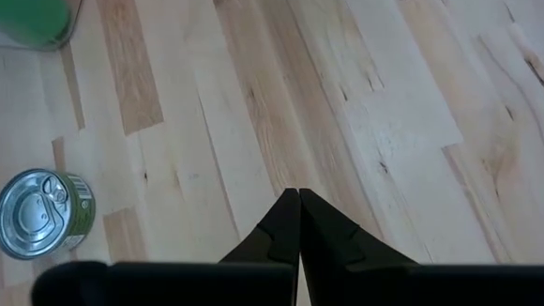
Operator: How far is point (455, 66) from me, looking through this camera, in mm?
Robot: 283 millimetres
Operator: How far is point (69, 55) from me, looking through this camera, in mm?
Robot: 355 millimetres
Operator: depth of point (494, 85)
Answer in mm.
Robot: 274 millimetres
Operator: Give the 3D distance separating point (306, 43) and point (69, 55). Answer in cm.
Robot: 27.8 centimetres
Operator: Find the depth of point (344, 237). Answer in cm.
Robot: 6.9 centimetres
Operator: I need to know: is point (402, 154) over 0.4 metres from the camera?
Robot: no
